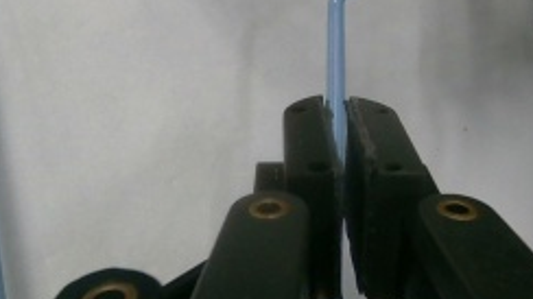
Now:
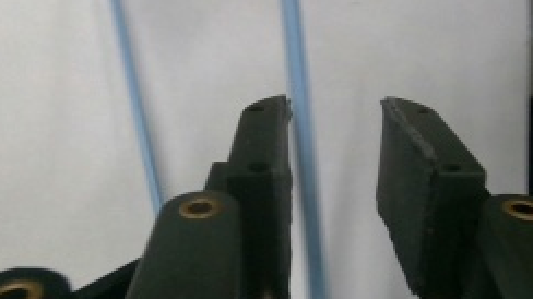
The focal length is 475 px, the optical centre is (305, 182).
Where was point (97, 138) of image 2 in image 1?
[28, 36]
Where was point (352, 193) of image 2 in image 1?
hidden
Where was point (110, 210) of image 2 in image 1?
[48, 124]
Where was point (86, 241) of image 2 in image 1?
[15, 162]
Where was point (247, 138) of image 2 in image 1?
on the gripper
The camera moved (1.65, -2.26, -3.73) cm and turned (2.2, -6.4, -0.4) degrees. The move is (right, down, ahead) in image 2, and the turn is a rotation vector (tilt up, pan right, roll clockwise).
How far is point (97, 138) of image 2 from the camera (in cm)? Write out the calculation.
Same point in image 1: (28, 36)
Lens distortion: small
Without the rotation = (28, 36) rotated by (-2.2, 6.4, 0.4) degrees = (98, 62)
Parallax in y = 62 - 138 = -76 px
Pixels from centre = 62 - 182 = -120 px
Depth = (focal length * move down - pixels from centre * move ahead) / parallax = (475 * (-2.26) - (-120) * (-3.73)) / (-76) = (-1073.5 - 447.6) / (-76) = -1521.1 / (-76) = 20.0 cm
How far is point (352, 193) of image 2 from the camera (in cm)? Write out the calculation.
Same point in image 1: hidden, so can't triangulate
Depth by eye: about 20.1 cm
